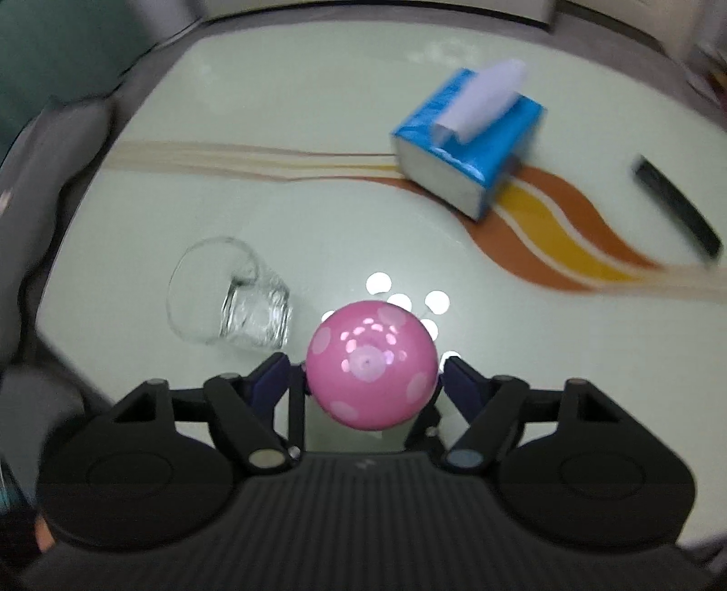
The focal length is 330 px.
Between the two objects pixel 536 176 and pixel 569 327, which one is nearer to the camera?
pixel 569 327

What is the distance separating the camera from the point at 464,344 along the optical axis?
0.278m

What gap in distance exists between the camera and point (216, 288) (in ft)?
0.939

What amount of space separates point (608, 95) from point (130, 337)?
72.3 centimetres

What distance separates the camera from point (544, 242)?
0.962 feet

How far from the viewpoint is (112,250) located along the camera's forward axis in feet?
1.232

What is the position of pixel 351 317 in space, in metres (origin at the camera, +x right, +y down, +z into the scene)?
(-0.006, 0.015, 0.139)

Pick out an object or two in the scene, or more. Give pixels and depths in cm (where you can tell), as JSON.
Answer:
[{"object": "blue tissue box", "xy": [468, 141]}, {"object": "cap", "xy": [370, 364], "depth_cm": 12.9}]

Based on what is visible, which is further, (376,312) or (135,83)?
(135,83)

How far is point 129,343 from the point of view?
32.7 centimetres

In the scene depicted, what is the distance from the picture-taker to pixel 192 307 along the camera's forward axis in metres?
0.260

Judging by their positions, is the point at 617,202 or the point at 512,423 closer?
the point at 512,423

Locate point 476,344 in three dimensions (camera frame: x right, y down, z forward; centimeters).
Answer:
(9.5, 5.5, 27.6)

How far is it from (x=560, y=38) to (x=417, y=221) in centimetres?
158.0

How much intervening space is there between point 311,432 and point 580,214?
340mm

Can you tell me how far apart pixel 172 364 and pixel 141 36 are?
2.434 metres

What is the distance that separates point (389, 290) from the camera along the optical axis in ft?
0.992

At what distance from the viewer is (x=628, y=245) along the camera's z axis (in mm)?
277
